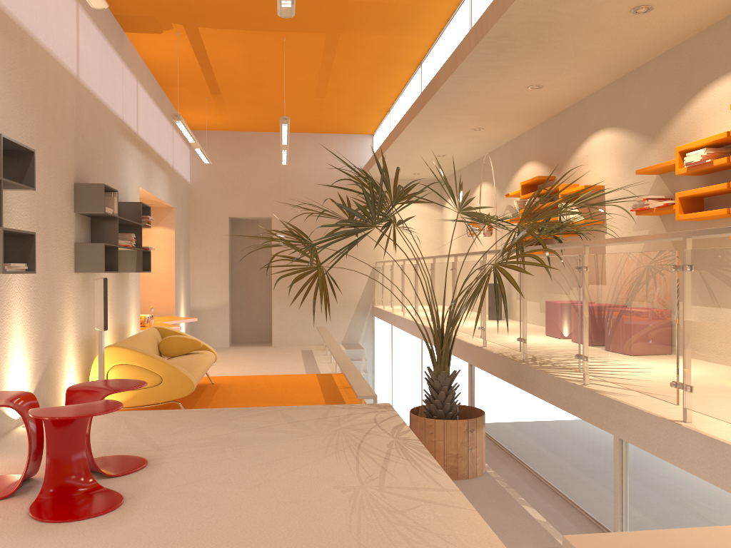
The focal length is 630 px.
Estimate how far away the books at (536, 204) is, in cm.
781.5
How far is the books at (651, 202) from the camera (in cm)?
541.3
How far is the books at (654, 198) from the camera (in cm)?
539.9
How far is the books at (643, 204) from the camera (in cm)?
541.5
